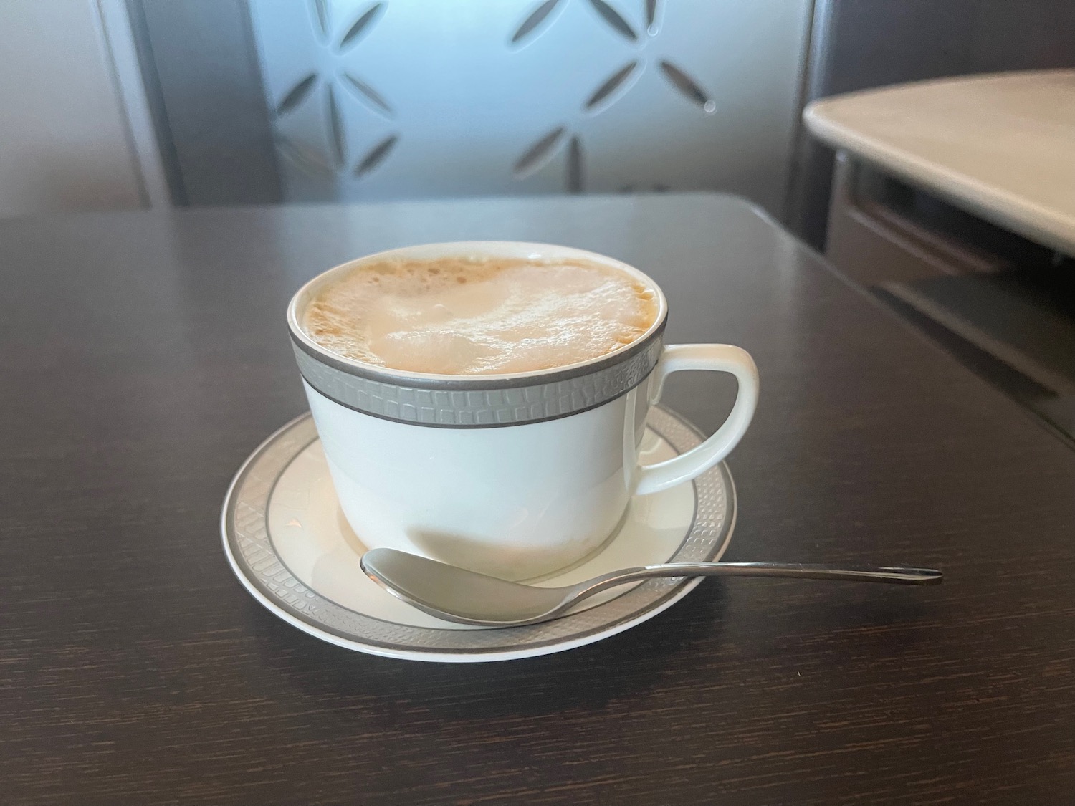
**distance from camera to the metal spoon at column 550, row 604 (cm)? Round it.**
27

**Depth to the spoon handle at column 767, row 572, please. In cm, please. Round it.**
27

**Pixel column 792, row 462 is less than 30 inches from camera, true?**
yes

